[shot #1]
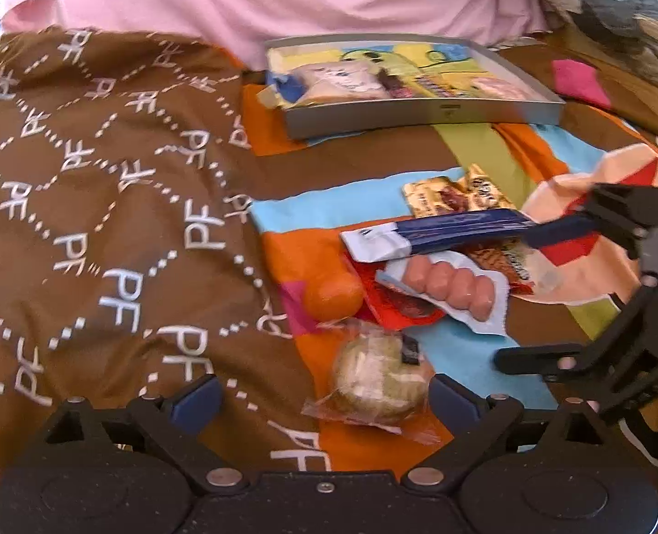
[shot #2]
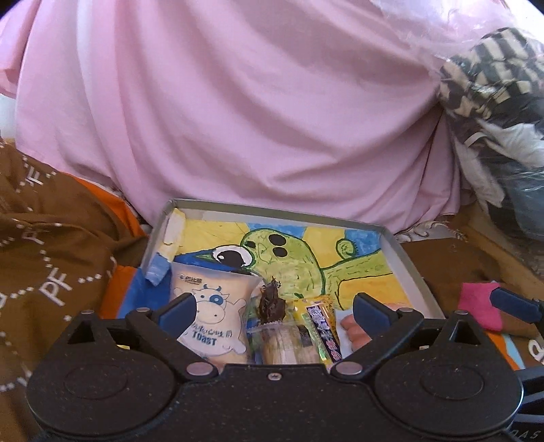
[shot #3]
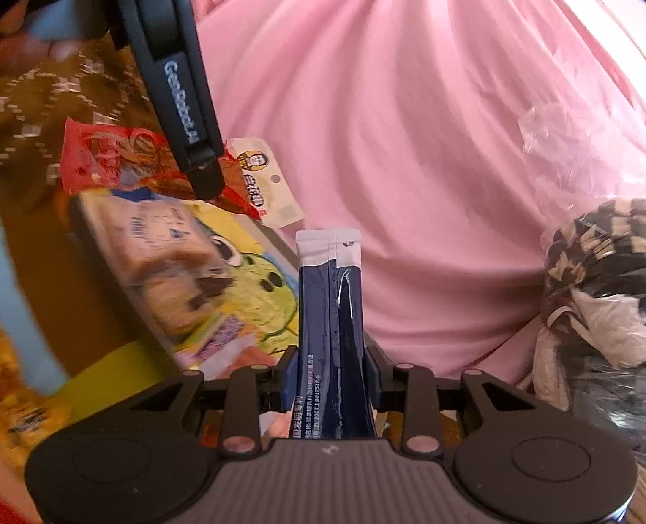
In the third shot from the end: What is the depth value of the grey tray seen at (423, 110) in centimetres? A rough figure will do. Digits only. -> 31
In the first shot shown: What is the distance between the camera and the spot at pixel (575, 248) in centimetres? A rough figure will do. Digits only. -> 26
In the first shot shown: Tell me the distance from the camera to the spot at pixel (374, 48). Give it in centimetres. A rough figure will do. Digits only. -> 47
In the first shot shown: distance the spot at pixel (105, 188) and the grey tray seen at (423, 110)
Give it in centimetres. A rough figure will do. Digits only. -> 30
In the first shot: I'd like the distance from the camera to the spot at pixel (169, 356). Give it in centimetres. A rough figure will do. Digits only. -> 15
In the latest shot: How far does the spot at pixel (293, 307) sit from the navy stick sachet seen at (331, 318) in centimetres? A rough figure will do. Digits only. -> 24
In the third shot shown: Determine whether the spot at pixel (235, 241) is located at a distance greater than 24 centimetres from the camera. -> Yes
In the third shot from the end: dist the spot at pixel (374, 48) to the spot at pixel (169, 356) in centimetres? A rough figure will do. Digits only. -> 53
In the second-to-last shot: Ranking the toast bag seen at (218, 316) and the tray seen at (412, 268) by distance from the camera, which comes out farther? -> tray
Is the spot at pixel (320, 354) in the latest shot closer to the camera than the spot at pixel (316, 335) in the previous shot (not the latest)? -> Yes
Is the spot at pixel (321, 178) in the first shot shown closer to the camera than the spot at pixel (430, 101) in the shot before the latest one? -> Yes
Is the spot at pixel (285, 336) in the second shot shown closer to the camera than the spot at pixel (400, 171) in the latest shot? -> Yes
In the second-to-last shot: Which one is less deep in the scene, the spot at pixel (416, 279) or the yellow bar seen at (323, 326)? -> yellow bar seen at (323, 326)
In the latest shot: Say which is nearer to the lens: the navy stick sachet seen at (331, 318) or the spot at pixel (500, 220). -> navy stick sachet seen at (331, 318)
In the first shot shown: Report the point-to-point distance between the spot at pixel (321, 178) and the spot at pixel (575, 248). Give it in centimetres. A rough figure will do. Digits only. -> 24
